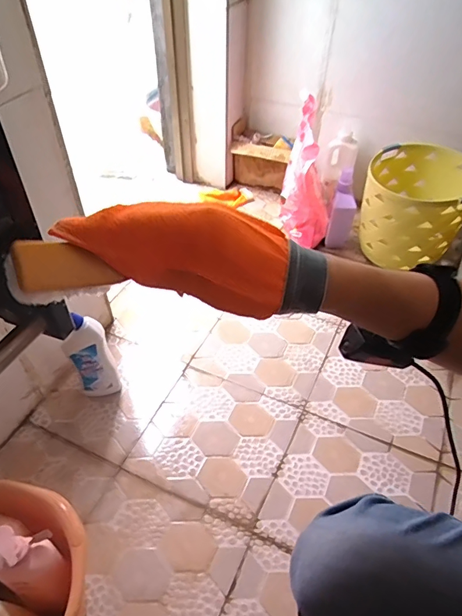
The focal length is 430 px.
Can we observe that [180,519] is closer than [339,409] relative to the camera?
Yes

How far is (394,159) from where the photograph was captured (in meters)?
1.353

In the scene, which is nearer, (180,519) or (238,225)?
(238,225)

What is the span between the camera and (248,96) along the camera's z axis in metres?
1.550

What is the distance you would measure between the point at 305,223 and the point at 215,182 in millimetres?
454

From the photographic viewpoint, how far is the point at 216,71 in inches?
56.06

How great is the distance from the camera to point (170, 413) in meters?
0.990

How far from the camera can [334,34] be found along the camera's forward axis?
129.2cm

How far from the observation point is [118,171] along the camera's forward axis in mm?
2002

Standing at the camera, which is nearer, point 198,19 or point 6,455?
point 6,455

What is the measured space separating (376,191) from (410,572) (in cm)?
103.1

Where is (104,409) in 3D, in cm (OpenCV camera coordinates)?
(-29.6, 23.9, 98.9)

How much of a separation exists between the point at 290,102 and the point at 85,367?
1.130 m

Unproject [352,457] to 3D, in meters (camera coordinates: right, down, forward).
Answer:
(0.268, 0.330, 0.935)

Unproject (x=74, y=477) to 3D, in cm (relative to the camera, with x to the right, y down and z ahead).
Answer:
(-32.8, 35.6, 87.2)

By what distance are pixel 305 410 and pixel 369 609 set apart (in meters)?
0.658

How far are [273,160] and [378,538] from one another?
53.87 inches

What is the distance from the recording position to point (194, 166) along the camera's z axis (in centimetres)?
167.8

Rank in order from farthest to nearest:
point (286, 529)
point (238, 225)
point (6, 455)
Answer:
point (6, 455) > point (286, 529) > point (238, 225)

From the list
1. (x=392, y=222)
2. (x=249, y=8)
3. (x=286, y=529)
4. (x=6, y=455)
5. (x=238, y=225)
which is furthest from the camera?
(x=249, y=8)

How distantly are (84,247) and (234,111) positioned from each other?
1.406 m

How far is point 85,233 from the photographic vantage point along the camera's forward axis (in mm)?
290

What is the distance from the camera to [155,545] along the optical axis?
783mm
